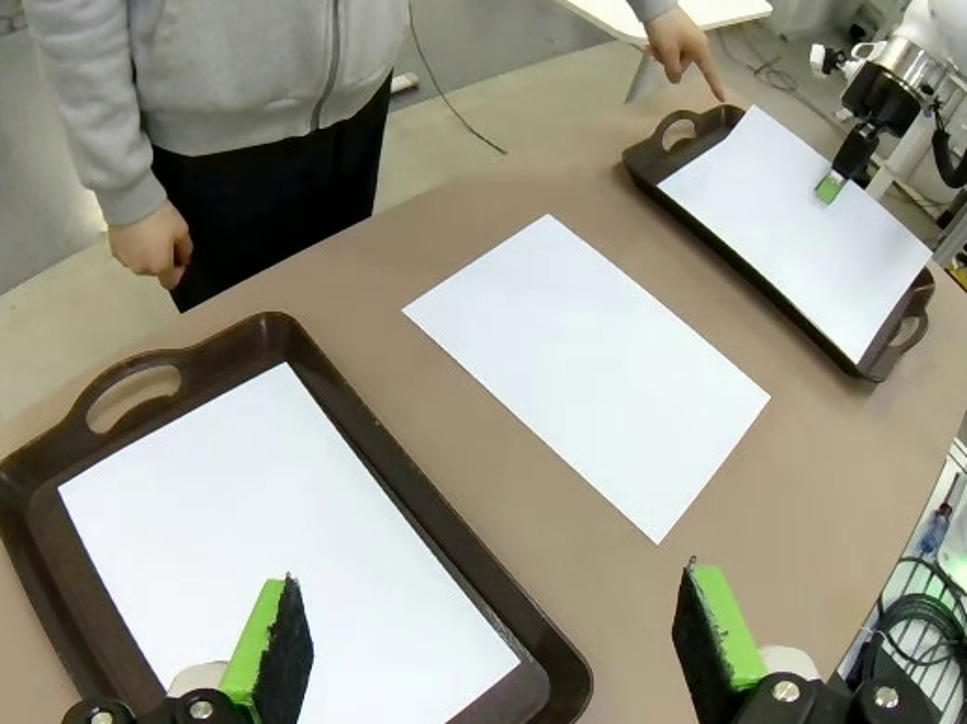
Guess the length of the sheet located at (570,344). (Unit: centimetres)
29.5

